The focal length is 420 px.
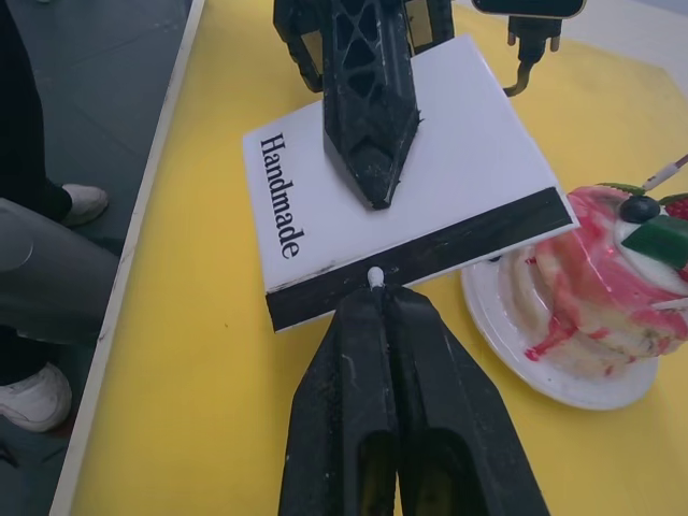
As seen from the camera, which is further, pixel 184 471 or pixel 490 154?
pixel 184 471

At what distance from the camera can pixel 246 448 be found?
166 mm

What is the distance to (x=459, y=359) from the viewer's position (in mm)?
70

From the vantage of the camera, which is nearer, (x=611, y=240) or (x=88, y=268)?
(x=611, y=240)

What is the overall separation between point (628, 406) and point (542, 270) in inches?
4.04

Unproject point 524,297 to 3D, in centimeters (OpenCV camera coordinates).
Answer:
(9.1, 2.1, 21.0)

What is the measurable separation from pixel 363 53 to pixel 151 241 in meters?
0.137

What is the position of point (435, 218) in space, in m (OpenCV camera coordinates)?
(0.025, -0.010, 0.115)

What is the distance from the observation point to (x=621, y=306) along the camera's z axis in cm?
17.4

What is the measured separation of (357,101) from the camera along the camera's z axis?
126 millimetres

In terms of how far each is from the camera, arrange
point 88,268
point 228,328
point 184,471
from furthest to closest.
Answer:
point 88,268, point 228,328, point 184,471

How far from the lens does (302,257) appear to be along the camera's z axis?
0.408 ft

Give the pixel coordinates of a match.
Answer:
[374, 276]

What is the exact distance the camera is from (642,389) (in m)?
0.218

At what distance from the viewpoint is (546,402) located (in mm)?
216

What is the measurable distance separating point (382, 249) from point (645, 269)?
0.424 ft

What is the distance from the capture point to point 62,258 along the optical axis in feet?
1.164

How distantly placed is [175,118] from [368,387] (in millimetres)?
239
